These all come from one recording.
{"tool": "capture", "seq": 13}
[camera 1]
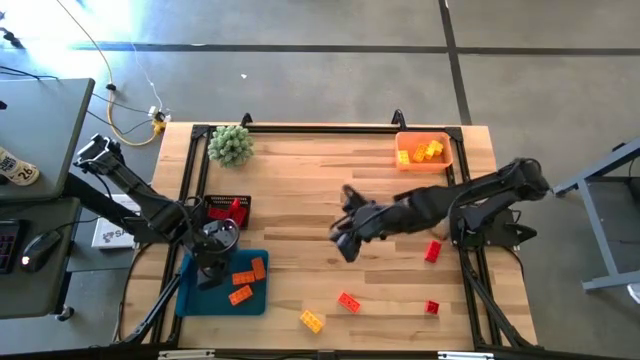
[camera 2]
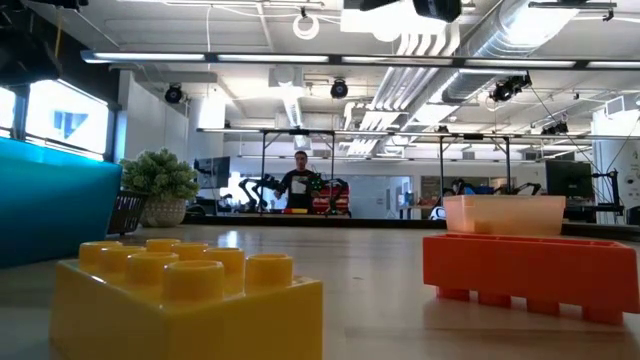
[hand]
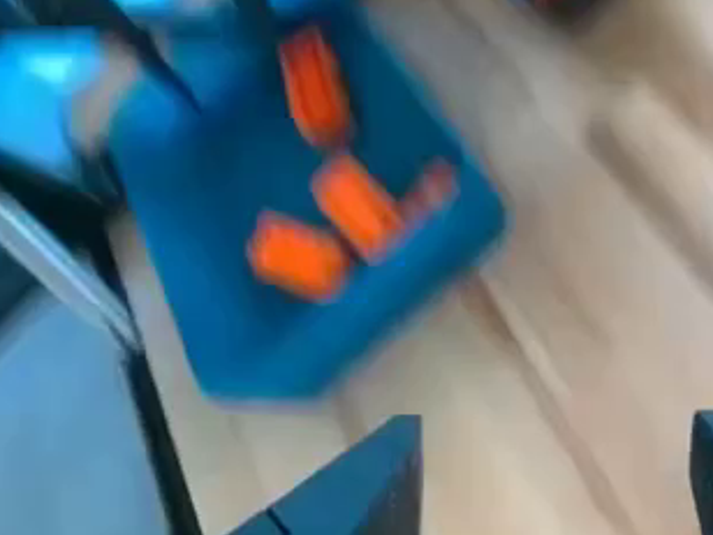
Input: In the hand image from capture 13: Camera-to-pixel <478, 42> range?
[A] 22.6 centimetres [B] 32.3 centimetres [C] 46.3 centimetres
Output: [C]
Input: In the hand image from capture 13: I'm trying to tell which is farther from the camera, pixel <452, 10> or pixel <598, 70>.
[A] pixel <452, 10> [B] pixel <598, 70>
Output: [A]
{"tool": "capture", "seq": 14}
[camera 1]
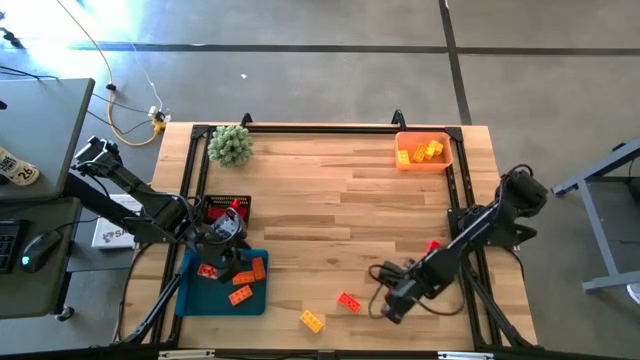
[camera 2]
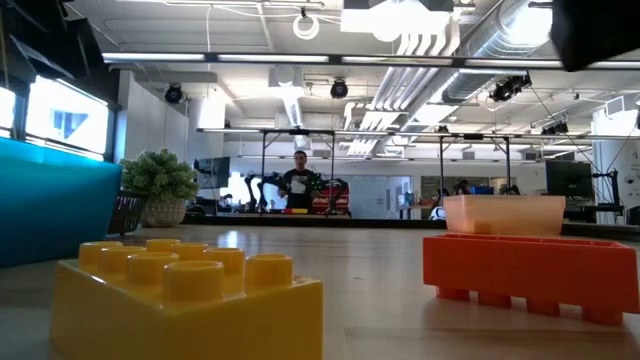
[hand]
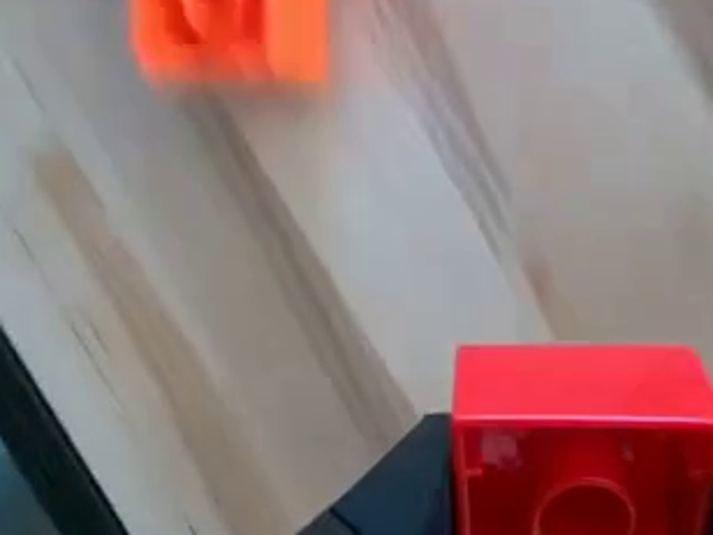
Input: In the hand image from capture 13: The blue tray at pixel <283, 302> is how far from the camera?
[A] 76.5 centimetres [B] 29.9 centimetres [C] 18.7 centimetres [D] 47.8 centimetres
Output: [D]
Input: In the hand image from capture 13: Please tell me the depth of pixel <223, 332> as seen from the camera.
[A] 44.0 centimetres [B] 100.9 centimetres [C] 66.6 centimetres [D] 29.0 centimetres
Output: [A]
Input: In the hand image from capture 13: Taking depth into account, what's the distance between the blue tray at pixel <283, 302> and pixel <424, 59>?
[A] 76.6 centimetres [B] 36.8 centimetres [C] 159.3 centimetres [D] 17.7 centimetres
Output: [D]
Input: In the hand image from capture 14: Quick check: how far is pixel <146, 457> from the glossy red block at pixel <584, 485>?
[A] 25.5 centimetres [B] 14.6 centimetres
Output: [B]
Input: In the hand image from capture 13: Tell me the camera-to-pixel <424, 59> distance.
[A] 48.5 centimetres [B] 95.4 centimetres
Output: [A]
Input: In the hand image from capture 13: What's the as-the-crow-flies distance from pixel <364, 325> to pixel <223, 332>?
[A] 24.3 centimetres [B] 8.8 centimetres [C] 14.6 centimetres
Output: [B]
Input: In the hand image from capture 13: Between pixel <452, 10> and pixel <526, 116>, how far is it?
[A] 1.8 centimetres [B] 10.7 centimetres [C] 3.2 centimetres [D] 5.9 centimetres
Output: [B]
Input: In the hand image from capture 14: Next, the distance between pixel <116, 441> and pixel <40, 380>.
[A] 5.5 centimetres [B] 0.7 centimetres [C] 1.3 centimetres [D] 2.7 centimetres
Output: [D]
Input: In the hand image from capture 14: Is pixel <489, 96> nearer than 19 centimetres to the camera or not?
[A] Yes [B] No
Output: [A]
